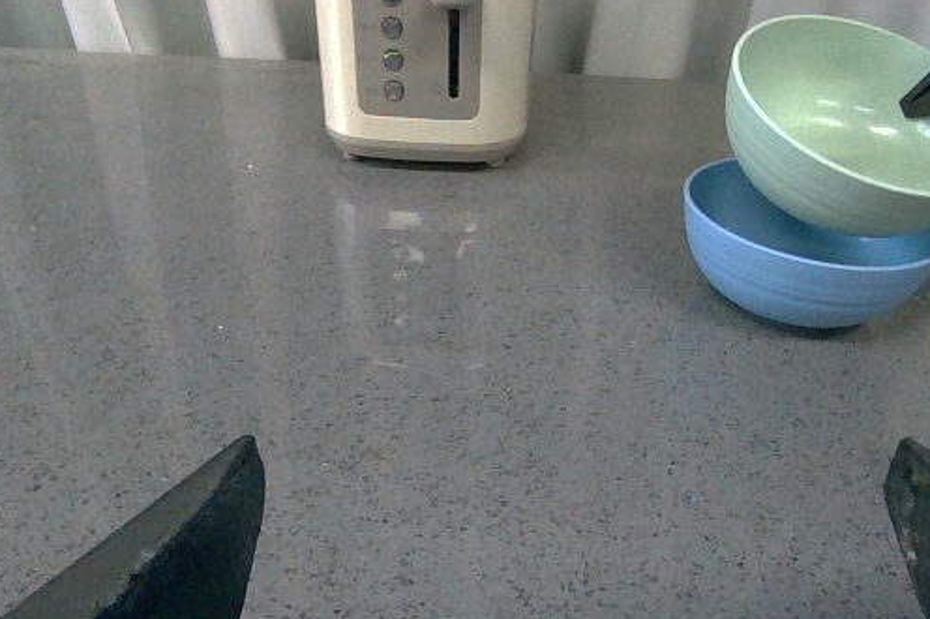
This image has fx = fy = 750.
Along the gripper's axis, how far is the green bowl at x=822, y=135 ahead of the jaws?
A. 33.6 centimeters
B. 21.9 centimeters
A. 33.6 centimeters
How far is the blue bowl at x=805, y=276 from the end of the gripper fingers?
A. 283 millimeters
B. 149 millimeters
A. 283 millimeters
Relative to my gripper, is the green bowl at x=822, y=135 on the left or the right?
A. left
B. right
B. right
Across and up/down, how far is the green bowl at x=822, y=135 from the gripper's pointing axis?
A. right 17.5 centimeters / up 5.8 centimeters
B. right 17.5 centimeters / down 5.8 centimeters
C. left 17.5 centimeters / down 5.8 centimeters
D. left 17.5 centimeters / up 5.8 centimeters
B. right 17.5 centimeters / down 5.8 centimeters
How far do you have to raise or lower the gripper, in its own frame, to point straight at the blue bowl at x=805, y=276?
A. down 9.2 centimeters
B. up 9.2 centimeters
A. down 9.2 centimeters
